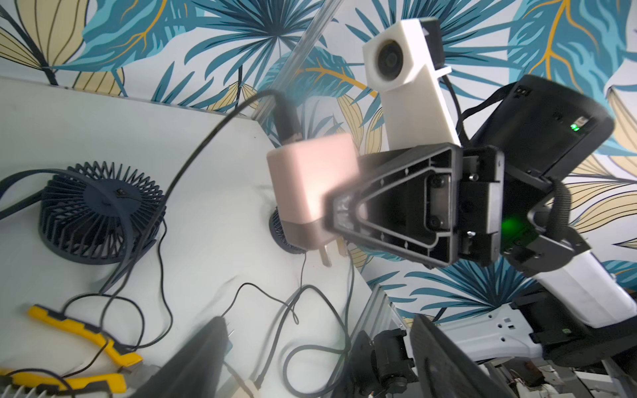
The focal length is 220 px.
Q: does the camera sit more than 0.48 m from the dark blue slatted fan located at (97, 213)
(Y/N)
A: N
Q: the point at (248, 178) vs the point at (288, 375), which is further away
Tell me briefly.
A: The point at (248, 178) is further.
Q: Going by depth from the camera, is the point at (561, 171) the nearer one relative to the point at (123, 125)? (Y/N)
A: Y
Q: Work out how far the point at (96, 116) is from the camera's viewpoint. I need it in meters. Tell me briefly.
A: 0.423 m from the camera.
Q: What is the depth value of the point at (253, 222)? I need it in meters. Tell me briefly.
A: The camera is 0.543 m from the point at (253, 222).
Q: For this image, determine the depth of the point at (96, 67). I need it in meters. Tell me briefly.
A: About 0.442 m from the camera.
